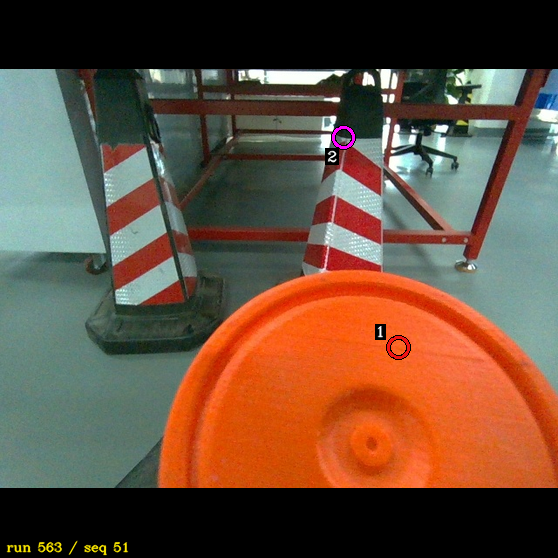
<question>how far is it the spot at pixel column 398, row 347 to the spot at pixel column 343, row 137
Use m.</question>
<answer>0.856 m</answer>
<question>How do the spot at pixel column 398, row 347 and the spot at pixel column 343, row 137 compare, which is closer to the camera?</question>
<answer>the spot at pixel column 398, row 347</answer>
